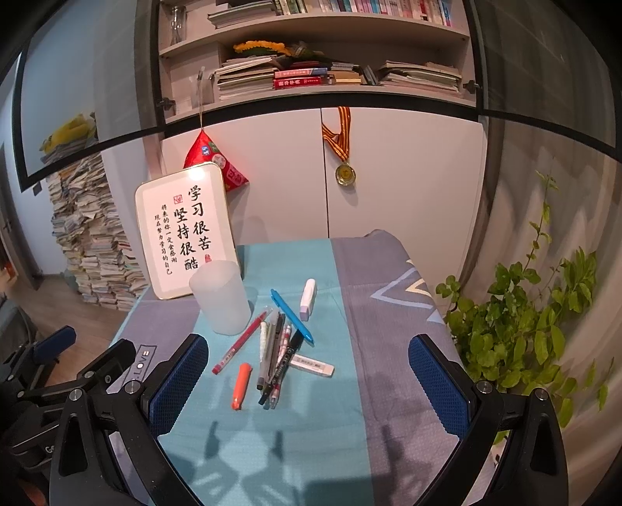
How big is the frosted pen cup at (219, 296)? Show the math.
Real span ≈ 11.5 cm
Edge pixels: (210, 261), (230, 335)
Apparent span = √((230 - 210)² + (335 - 261)²) = 77 px
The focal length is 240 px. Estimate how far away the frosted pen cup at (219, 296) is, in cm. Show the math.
Distance from the camera = focal length · real span / apparent span = 240 · 11.5 / 77 = 35.8 cm
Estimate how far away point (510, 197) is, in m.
0.564
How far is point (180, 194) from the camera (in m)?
0.396
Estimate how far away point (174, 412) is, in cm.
6.8
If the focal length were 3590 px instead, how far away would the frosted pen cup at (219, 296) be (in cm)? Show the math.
Distance from the camera = focal length · real span / apparent span = 3590 · 11.5 / 77 = 536.2 cm
